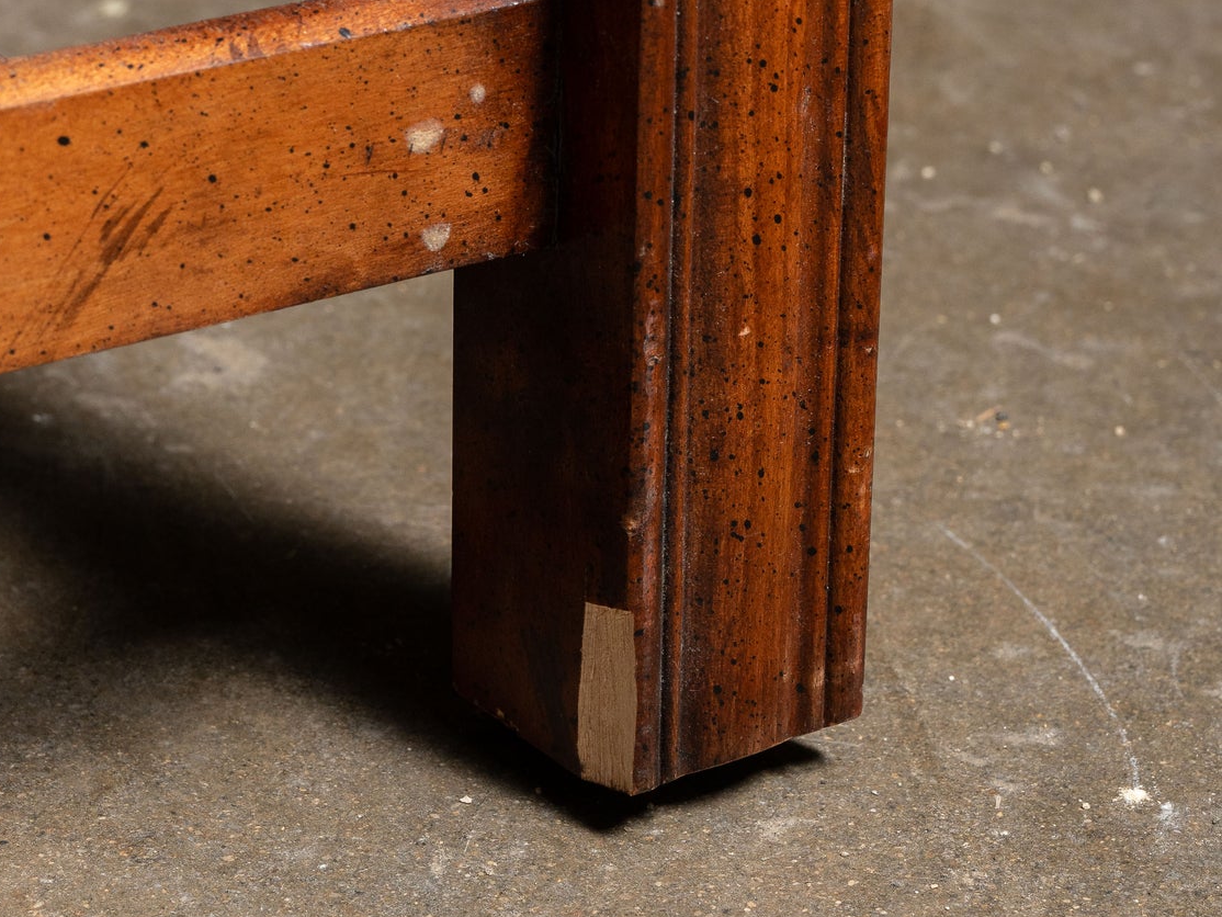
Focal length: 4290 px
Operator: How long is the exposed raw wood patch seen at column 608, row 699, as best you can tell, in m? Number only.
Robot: 0.024
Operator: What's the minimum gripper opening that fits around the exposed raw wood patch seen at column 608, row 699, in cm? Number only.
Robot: 0.7
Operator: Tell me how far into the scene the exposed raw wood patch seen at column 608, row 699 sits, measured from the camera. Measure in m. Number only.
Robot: 0.565
